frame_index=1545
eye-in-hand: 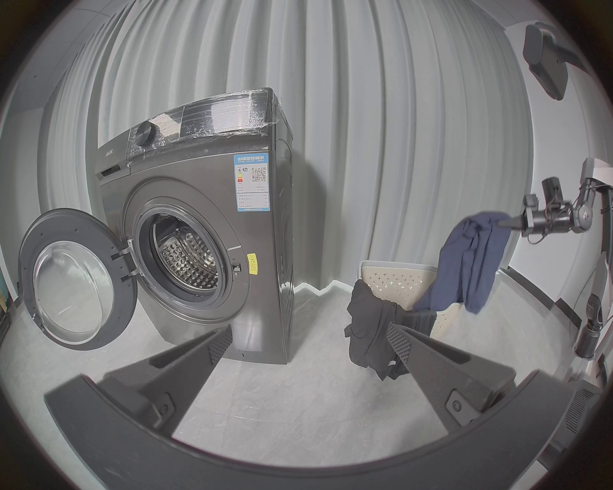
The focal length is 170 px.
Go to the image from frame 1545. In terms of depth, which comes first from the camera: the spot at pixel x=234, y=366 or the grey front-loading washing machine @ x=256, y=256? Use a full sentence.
When the spot at pixel x=234, y=366 and the grey front-loading washing machine @ x=256, y=256 are compared by distance to the camera, the closer is the grey front-loading washing machine @ x=256, y=256.
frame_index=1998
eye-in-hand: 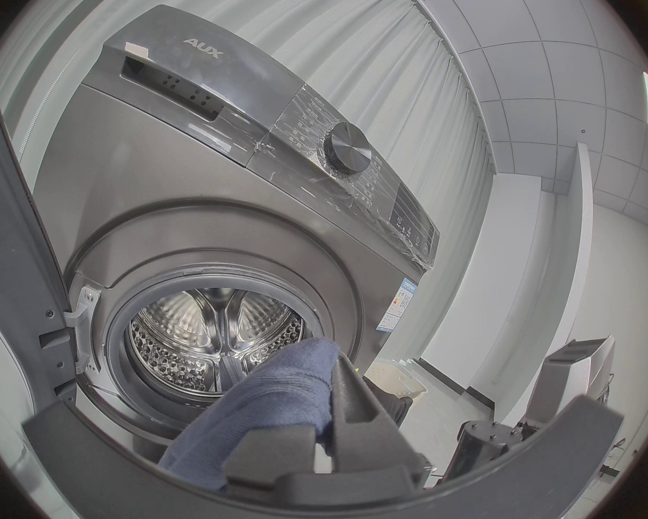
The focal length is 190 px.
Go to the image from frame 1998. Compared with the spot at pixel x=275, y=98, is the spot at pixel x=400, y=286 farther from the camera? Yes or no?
Yes.
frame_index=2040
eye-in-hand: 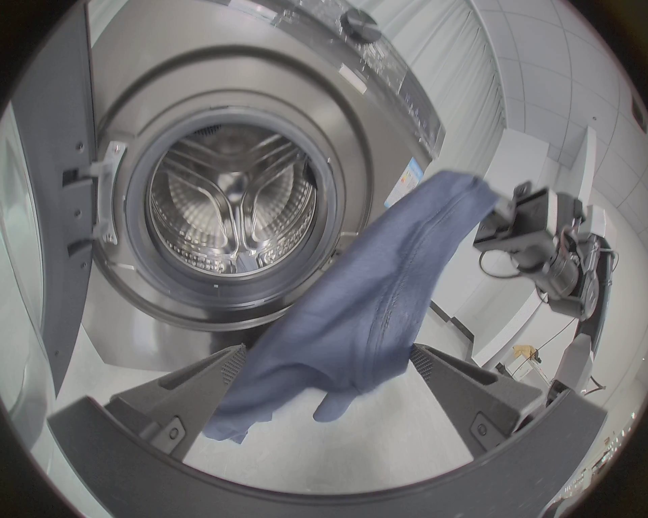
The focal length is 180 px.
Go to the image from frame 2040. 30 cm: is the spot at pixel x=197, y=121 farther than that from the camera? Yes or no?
No.
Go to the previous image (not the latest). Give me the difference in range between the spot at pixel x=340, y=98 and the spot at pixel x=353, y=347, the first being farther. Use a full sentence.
The depth of the spot at pixel x=340, y=98 exceeds that of the spot at pixel x=353, y=347 by 39.9 cm.
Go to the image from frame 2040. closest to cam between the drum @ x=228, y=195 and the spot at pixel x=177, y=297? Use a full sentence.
Out of the drum @ x=228, y=195 and the spot at pixel x=177, y=297, closest to the camera is the spot at pixel x=177, y=297.
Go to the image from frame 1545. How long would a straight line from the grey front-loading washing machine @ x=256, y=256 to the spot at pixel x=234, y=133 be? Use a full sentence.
The grey front-loading washing machine @ x=256, y=256 and the spot at pixel x=234, y=133 sit about 25.3 cm from each other.
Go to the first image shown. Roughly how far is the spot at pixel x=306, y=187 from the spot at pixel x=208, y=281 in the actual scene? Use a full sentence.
The direct distance between the spot at pixel x=306, y=187 and the spot at pixel x=208, y=281 works out to 64.1 cm.
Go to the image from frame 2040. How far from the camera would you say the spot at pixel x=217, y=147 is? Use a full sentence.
The spot at pixel x=217, y=147 lies at roughly 35.7 cm from the camera.
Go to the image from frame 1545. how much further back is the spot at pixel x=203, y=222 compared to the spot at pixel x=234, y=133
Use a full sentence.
The distance from the camera to the spot at pixel x=203, y=222 exceeds that to the spot at pixel x=234, y=133 by 9.1 cm.
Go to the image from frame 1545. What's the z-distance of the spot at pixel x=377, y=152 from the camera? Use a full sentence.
From the lens, the spot at pixel x=377, y=152 is about 71.0 cm away.
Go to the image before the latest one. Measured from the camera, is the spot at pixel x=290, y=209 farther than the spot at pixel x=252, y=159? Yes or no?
Yes.
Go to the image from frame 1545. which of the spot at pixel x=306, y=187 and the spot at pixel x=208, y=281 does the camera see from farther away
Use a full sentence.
Looking at the spot at pixel x=306, y=187 and the spot at pixel x=208, y=281, the one further back is the spot at pixel x=306, y=187.
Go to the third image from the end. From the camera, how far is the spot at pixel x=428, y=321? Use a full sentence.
Along the camera's viewing axis, the spot at pixel x=428, y=321 is 39.3 cm out.
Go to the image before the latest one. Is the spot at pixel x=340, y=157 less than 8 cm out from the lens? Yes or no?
No.
